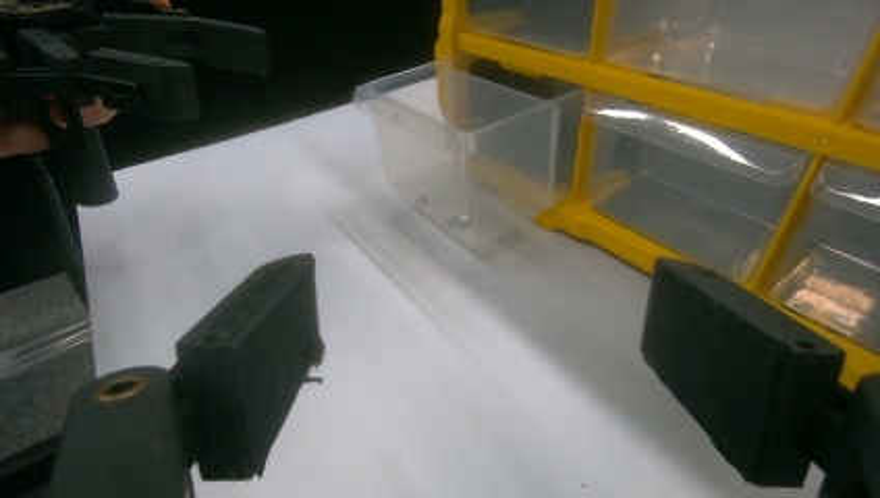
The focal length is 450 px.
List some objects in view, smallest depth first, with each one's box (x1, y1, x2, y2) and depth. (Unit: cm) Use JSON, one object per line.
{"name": "clear plastic drawer", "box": [606, 0, 880, 110], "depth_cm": 18.5}
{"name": "clear plastic drawer", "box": [772, 162, 880, 351], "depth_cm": 20.7}
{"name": "yellow drawer cabinet", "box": [357, 0, 880, 388], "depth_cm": 20.8}
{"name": "clear plastic drawer", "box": [585, 93, 809, 278], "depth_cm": 23.8}
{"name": "clear plastic drawer", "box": [355, 64, 583, 247], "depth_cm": 24.5}

